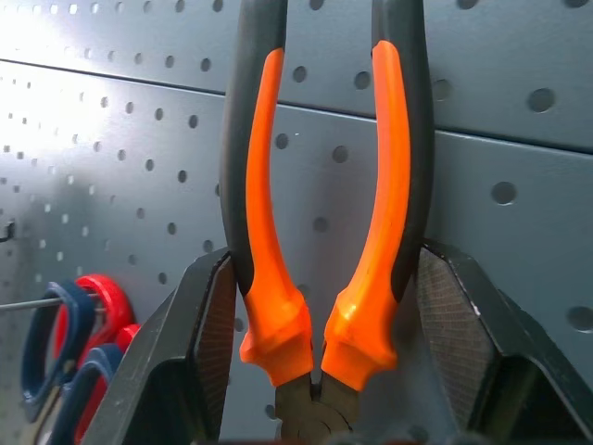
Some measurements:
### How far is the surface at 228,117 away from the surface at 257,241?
2.9 cm

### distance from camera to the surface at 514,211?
9.5 cm

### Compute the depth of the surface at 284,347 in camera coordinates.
8.9 cm

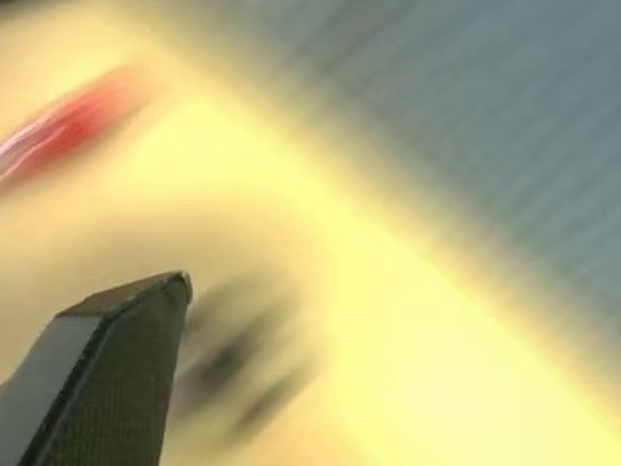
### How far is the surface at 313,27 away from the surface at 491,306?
16.1 cm

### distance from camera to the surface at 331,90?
35.9 cm

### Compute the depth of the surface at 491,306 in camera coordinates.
32.5 cm

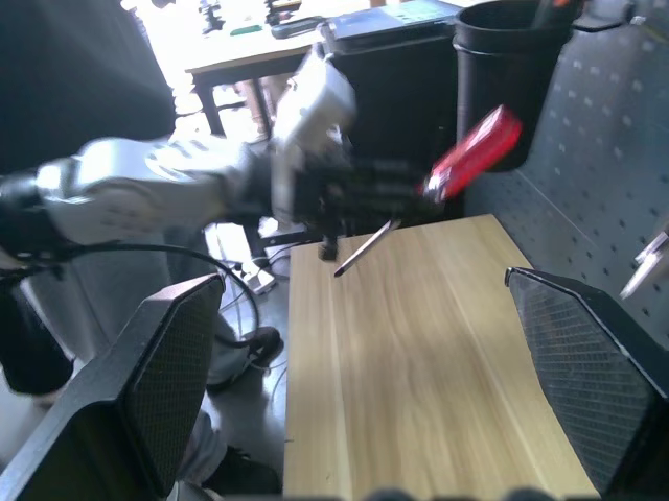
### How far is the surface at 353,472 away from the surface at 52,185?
29.5 cm

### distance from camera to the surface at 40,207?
26.0 cm

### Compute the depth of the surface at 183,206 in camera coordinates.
27.0 cm

